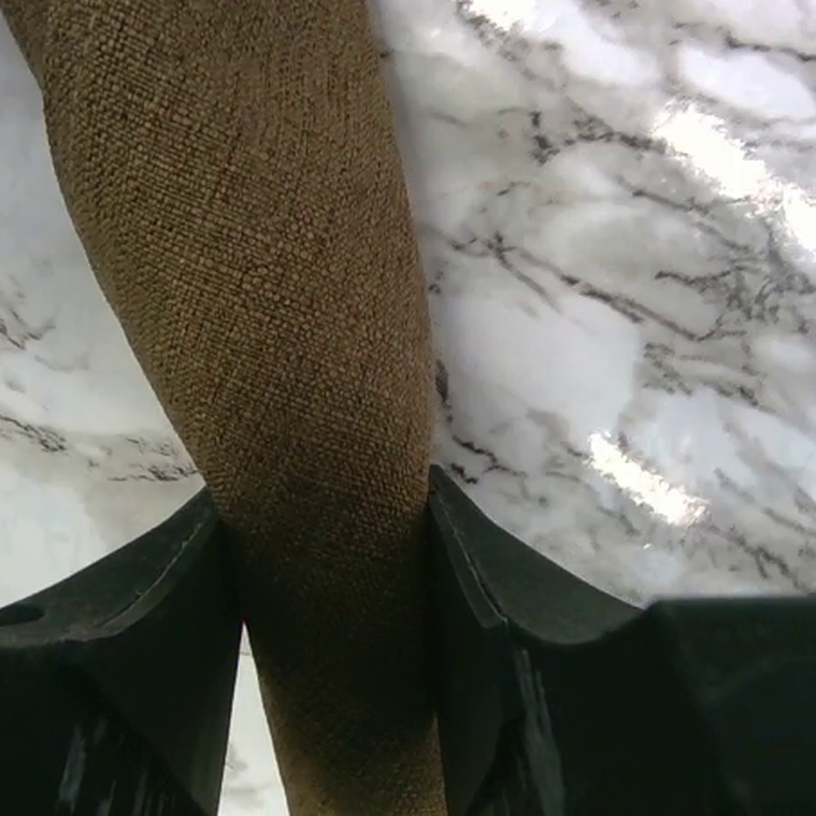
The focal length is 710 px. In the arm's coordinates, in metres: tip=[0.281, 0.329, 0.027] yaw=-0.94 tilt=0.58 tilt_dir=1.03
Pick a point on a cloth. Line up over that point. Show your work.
Cloth: at (220, 130)
Where the gripper would land: (334, 480)
Error right in the picture ≈ -0.006 m
Error up in the picture ≈ 0.069 m
Picture right, in the arm's axes = (cos(yaw), sin(yaw)) = (cos(-0.94), sin(-0.94)) = (0.590, -0.808)
Picture up, in the arm's axes = (-sin(yaw), cos(yaw)) = (0.808, 0.590)
Move = error right · picture right + error up · picture up = -0.006 · (0.590, -0.808) + 0.069 · (0.808, 0.590) = (0.052, 0.046) m
Target = tip + move = (0.281, 0.329) + (0.052, 0.046) = (0.333, 0.375) m
Length of the move = √(0.052² + 0.046²) = 0.069 m
Lined up before moving (within 0.02 m)? 0.069 ≥ 0.02, so no
